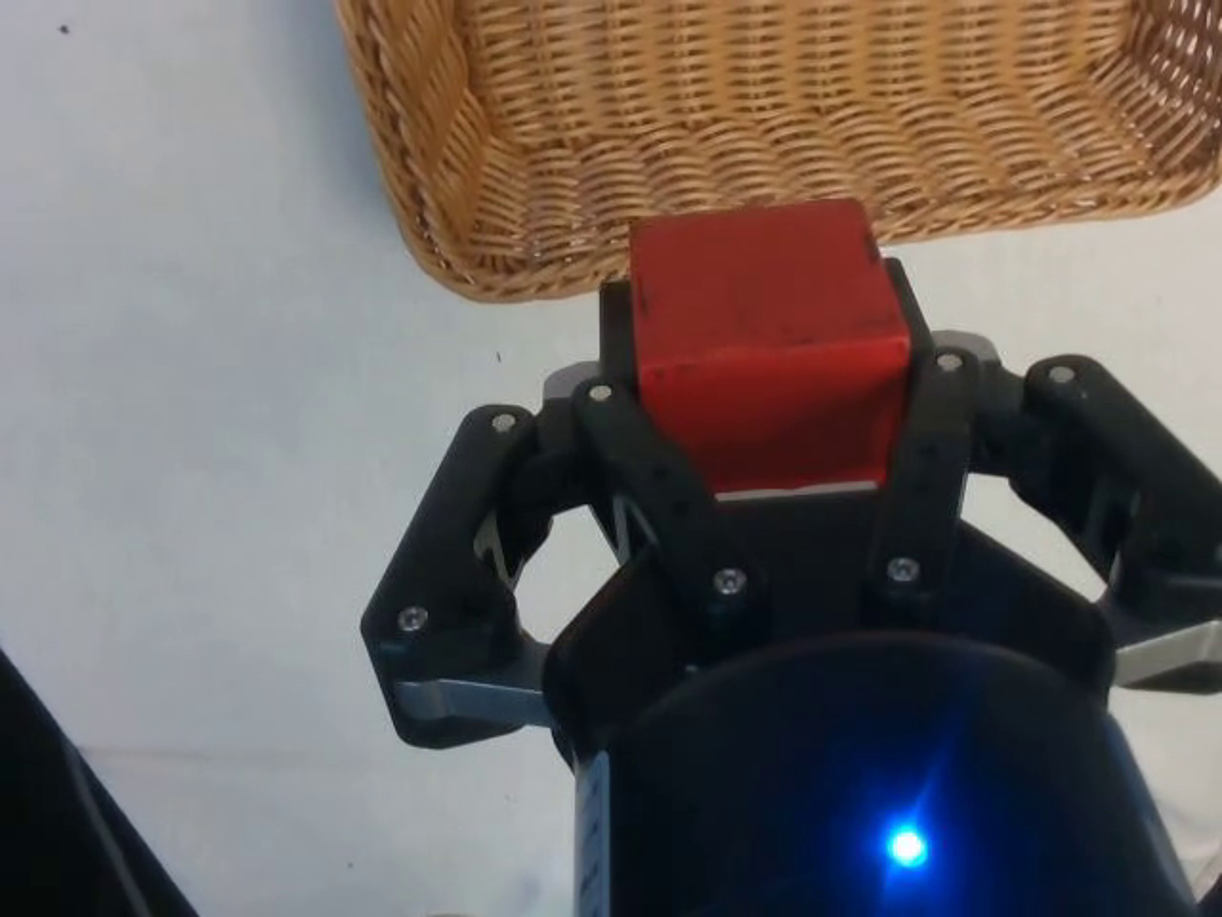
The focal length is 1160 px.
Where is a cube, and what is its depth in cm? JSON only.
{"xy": [764, 344], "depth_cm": 17.9}
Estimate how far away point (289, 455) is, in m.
0.54
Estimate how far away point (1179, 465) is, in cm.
15.9
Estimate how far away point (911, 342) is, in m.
0.18
